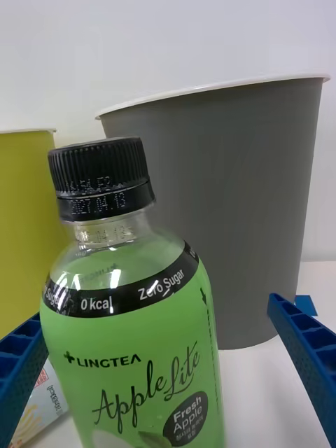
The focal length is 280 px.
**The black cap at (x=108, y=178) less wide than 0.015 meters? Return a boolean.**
False

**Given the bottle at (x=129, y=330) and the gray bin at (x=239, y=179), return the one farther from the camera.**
The gray bin.

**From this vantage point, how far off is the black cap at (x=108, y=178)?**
0.076 meters.

